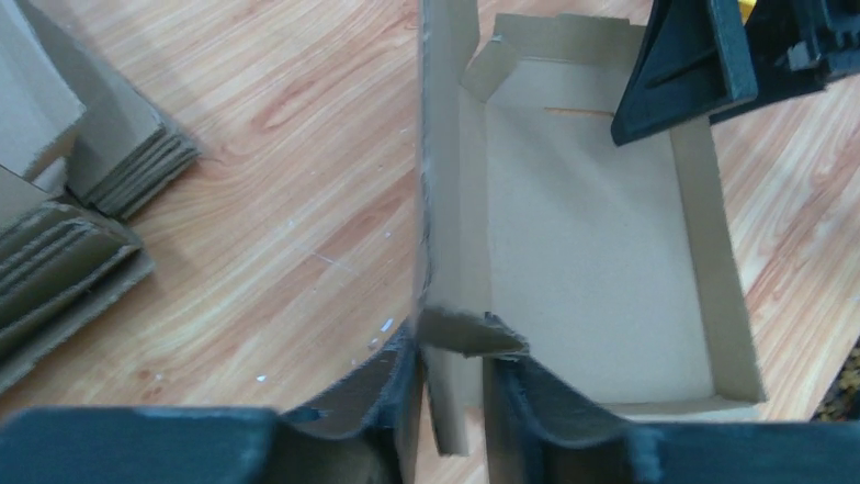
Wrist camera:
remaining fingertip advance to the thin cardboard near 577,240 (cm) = 11
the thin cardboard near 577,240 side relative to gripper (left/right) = right
